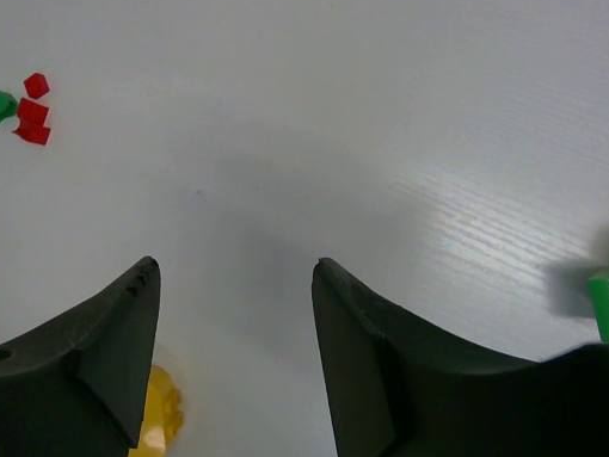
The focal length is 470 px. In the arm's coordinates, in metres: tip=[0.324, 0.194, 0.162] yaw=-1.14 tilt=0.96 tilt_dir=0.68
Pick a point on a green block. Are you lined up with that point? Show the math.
Green block: at (0, 107)
Going straight down, the gripper lands at: (326, 248)
Offset right in the picture ≈ -0.266 m
Offset up in the picture ≈ 0.119 m
Picture right, in the arm's axes = (cos(yaw), sin(yaw)) = (cos(-1.14), sin(-1.14)) = (0.418, -0.909)
Picture up, in the arm's axes = (-sin(yaw), cos(yaw)) = (0.909, 0.418)
Move = offset right * picture right + offset up * picture up = -0.266 * (0.418, -0.909) + 0.119 * (0.909, 0.418) = (-0.003, 0.292) m
New position = tip + move = (0.324, 0.194) + (-0.003, 0.292) = (0.321, 0.486) m
Distance to move = sqrt((-0.003)^2 + 0.292^2) = 0.292 m
Lined up (within 0.02 m)? 0.292 >= 0.02, so no
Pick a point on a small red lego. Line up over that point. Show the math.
Small red lego: at (32, 111)
Going straight down, the gripper lands at: (326, 248)
Offset right in the picture ≈ -0.241 m
Offset up in the picture ≈ 0.115 m
Picture right, in the arm's axes = (cos(yaw), sin(yaw)) = (cos(-1.14), sin(-1.14)) = (0.418, -0.909)
Picture up, in the arm's axes = (-sin(yaw), cos(yaw)) = (0.909, 0.418)
Move = offset right * picture right + offset up * picture up = -0.241 * (0.418, -0.909) + 0.115 * (0.909, 0.418) = (0.004, 0.267) m
New position = tip + move = (0.324, 0.194) + (0.004, 0.267) = (0.328, 0.461) m
Distance to move = sqrt(0.004^2 + 0.267^2) = 0.267 m
Already lined up (within 0.02 m)? 0.267 >= 0.02, so no
